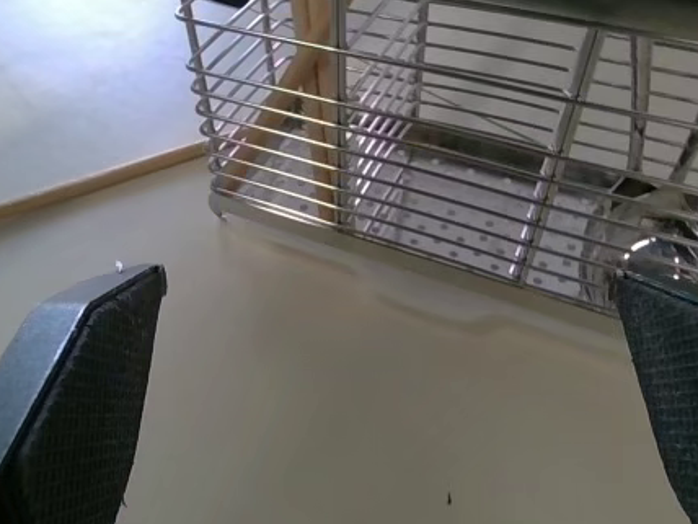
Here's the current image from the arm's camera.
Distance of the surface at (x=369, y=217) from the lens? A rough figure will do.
Somewhere near 280 millimetres.
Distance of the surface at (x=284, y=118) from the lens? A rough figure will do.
Somewhere near 288 millimetres.
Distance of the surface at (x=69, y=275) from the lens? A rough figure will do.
Somewhere near 281 millimetres.
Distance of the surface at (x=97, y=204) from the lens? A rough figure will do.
Somewhere near 311 millimetres.
